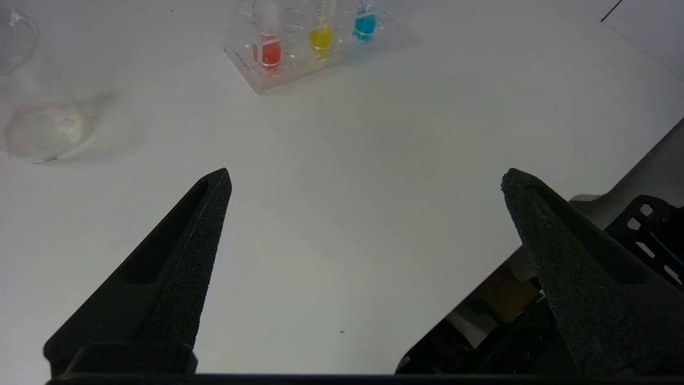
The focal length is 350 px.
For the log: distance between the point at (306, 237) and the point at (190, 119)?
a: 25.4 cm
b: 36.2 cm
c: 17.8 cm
c
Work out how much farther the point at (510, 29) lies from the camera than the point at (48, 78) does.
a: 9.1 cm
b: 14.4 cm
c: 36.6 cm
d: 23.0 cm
d
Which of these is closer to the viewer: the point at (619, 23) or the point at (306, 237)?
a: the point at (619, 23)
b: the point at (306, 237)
b
